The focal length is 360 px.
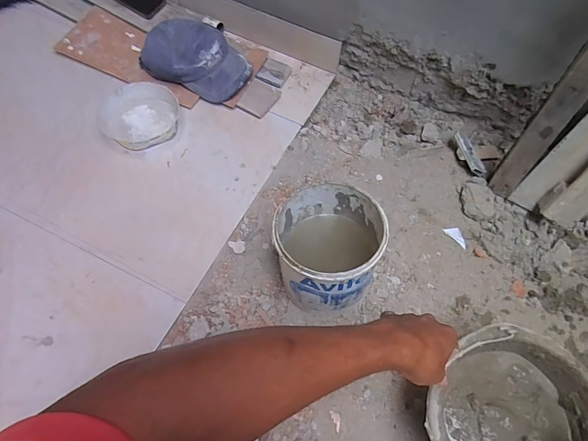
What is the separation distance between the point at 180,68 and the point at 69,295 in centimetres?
53.7

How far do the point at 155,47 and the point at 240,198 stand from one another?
41.0 cm

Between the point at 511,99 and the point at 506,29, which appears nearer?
the point at 506,29

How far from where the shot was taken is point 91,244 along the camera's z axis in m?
0.73

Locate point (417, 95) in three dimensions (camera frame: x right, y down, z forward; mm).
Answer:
(311, -316, 895)

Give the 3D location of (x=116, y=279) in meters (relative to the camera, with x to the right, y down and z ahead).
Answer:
(-0.336, 0.112, 0.711)

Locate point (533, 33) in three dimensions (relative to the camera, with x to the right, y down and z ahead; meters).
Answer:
(0.459, -0.357, 0.667)

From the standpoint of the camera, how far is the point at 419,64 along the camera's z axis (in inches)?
32.44

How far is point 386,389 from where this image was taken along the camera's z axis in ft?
2.00

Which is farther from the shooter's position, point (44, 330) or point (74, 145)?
point (74, 145)

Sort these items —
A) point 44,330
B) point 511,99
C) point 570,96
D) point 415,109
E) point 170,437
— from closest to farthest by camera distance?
1. point 170,437
2. point 570,96
3. point 44,330
4. point 511,99
5. point 415,109

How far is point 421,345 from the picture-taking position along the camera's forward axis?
0.33m

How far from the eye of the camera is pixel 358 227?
71.3 cm

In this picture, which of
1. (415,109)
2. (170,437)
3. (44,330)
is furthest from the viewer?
(415,109)

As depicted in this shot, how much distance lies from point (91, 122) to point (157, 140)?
0.518 ft

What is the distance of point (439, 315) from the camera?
2.220 feet

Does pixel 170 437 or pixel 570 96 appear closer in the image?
pixel 170 437

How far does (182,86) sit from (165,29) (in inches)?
5.00

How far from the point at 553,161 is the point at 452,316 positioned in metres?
0.38

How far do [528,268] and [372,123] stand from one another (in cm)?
48.8

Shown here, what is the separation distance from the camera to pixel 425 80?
33.76 inches

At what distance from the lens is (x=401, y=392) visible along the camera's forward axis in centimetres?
60.9

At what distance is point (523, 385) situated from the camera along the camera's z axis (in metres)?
0.52
